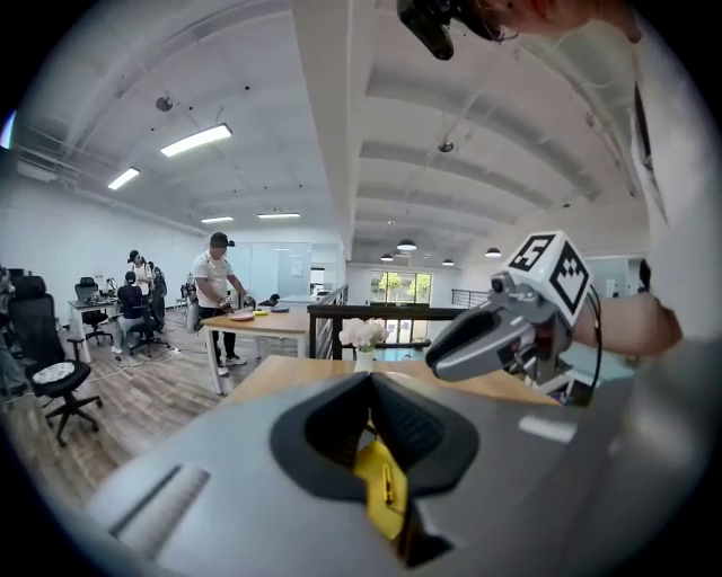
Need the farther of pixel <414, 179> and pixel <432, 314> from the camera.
pixel <414, 179>
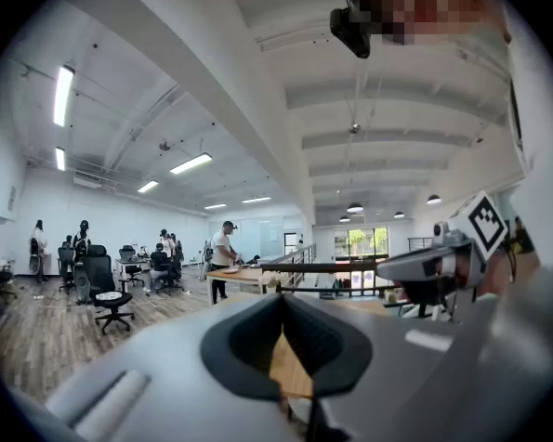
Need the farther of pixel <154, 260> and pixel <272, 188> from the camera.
pixel <272, 188>
